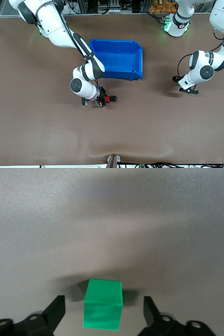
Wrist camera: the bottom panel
### From the tips of the fingers, how far is it to the small green plastic cube at (103, 308)? In centimetres, please.
4.9

